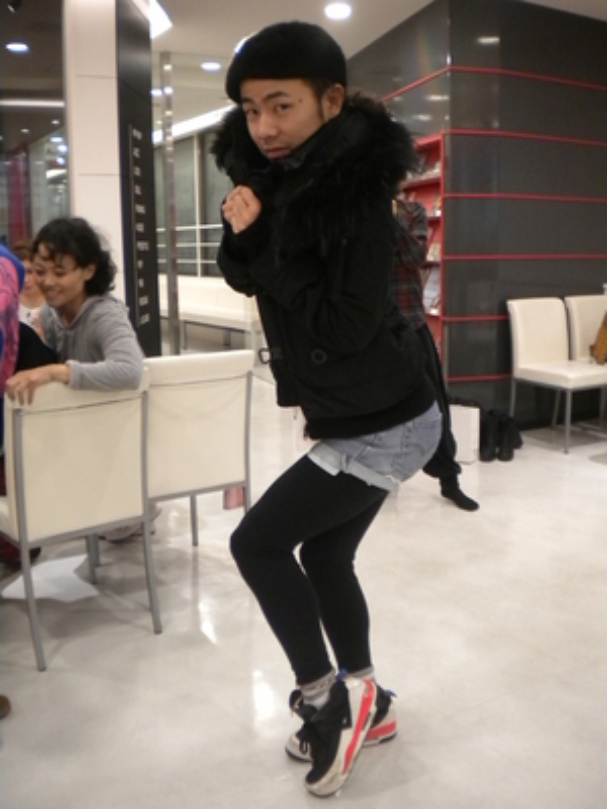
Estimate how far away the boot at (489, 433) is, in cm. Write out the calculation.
Endpoints: (490, 410), (488, 461)
Real size ≈ 30.8 cm
Size in pixels = sqrt((490 - 488)^2 + (461 - 410)^2) = 51 px
Focal length ≈ 820 px
Distance from the camera = focal length * real size / size in pixels = 820 * 30.8 / 51 = 495.2 cm
